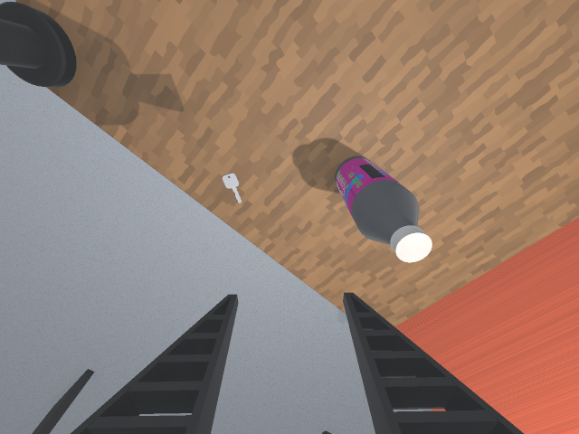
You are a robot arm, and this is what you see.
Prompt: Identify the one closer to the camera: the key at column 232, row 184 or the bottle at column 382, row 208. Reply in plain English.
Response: Of the key at column 232, row 184 and the bottle at column 382, row 208, nearest the camera position is the bottle.

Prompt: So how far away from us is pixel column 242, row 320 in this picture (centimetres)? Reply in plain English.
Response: Looking through the camera, pixel column 242, row 320 is about 167.7 cm away.

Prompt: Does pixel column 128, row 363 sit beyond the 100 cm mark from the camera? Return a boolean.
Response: True

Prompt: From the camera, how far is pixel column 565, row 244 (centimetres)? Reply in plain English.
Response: Pixel column 565, row 244 is at a depth of 54.3 cm.

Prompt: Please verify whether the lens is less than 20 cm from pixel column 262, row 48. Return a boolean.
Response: False

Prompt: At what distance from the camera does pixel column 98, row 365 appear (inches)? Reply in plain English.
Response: Pixel column 98, row 365 has a depth from the camera of 76.1 in.

